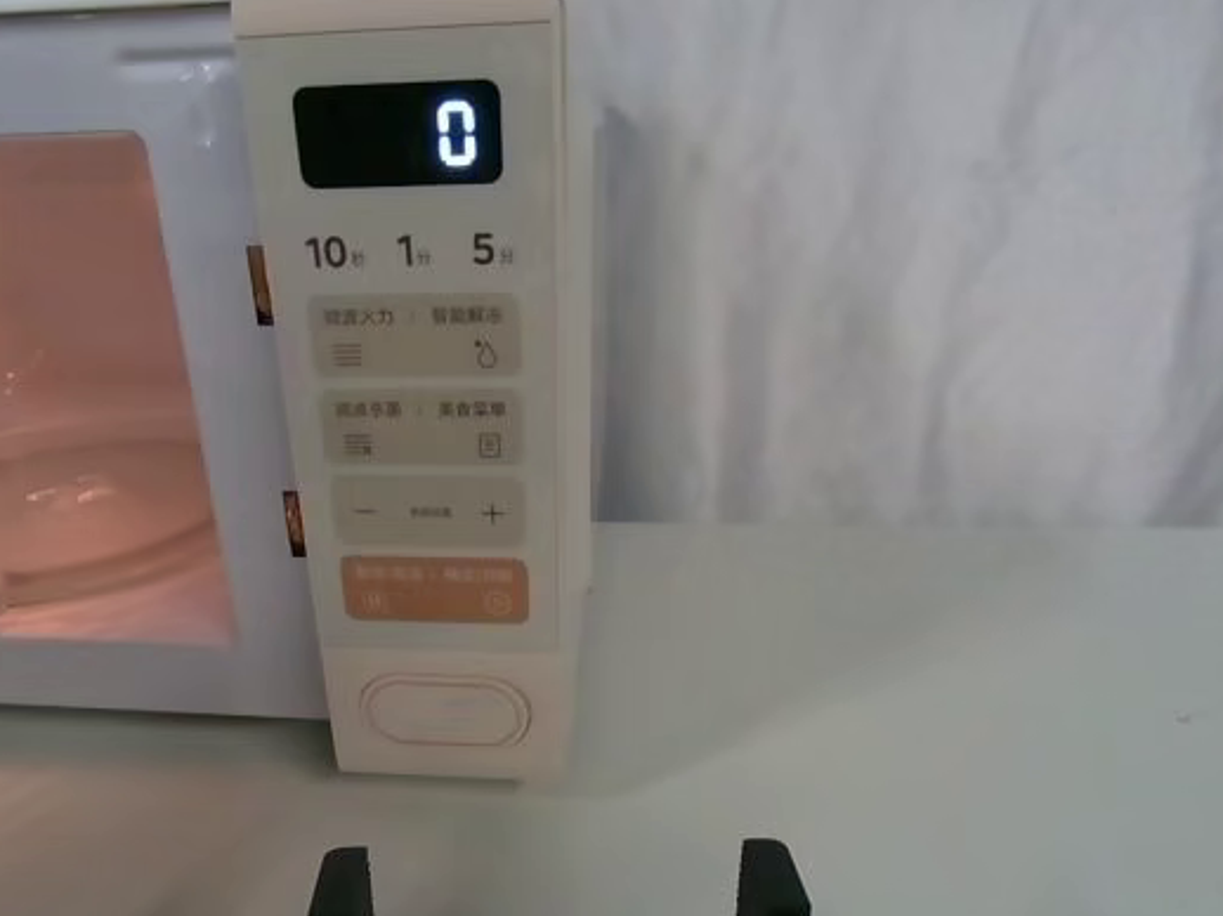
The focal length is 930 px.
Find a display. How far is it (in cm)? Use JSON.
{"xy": [414, 133], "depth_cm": 23.1}
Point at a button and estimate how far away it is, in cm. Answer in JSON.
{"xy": [409, 709], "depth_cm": 31.1}
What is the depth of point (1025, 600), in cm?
44.4
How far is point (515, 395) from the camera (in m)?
0.259
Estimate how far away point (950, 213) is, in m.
0.522
